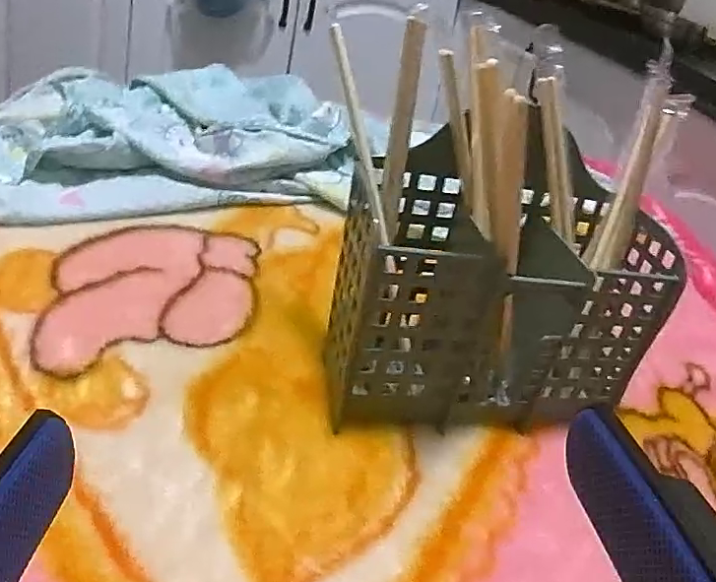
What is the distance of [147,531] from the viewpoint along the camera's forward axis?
0.235m

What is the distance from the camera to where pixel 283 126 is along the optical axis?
51.4 centimetres

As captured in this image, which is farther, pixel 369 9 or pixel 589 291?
pixel 369 9

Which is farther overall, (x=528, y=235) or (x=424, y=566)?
(x=528, y=235)

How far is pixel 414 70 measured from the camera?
28.6 cm

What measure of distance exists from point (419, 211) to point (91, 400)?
7.98 inches

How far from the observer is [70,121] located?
493mm

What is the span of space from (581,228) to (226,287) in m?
0.229

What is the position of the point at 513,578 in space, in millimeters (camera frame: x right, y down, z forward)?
(73, 132, 250)

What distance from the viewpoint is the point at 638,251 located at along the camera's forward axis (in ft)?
1.087

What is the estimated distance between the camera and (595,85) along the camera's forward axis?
93.9cm

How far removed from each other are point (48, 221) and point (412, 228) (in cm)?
27.0

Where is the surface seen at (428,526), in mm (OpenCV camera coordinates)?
(34, 110, 269)

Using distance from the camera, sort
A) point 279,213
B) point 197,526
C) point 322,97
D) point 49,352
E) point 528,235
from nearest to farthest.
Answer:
point 197,526
point 49,352
point 528,235
point 279,213
point 322,97

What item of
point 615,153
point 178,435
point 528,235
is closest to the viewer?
point 178,435

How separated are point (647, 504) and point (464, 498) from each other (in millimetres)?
214

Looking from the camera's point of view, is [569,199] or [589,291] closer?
[589,291]

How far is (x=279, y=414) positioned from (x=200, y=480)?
6.1cm

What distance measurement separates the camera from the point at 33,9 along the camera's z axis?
3.967 feet

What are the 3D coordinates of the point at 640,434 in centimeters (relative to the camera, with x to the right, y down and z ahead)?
(17.9, 9.2, 34.7)

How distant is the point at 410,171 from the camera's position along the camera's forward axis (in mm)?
317

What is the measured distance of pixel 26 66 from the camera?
1284 mm

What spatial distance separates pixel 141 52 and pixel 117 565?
1395 millimetres
